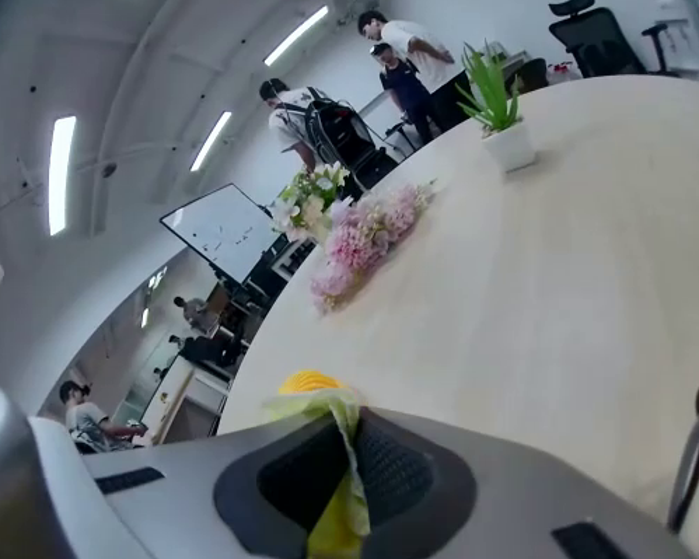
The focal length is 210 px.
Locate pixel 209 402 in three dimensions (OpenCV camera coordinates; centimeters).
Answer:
(-196.9, 167.3, 233.8)

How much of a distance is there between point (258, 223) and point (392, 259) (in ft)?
8.369

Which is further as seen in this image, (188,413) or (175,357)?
(175,357)

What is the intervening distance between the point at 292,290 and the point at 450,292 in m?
0.485

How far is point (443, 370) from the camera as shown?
115 millimetres

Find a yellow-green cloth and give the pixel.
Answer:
[342,502]

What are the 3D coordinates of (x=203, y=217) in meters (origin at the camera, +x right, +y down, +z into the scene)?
(-1.436, -0.638, 1.851)

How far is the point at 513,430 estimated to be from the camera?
66mm

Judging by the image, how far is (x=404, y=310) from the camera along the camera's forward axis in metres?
0.180

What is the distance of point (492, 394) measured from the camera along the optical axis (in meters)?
0.085

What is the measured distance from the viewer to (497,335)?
104 millimetres

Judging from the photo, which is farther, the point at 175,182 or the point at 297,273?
the point at 175,182

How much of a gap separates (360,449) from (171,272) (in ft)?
17.949

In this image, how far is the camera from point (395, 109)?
3696 millimetres

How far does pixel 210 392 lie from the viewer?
2.439m

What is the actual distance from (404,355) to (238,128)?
5.616 metres

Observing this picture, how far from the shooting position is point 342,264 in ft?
0.866

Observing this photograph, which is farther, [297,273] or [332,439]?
[297,273]
